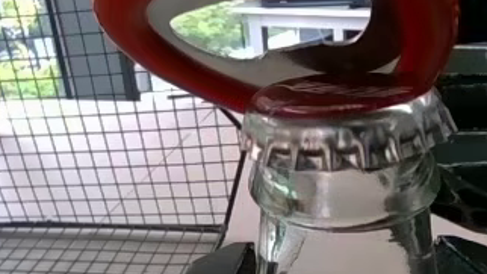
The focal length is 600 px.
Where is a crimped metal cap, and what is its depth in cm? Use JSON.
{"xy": [368, 121], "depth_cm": 7.7}
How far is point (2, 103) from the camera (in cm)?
67.0
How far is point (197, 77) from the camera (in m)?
0.073
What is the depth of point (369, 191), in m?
0.083
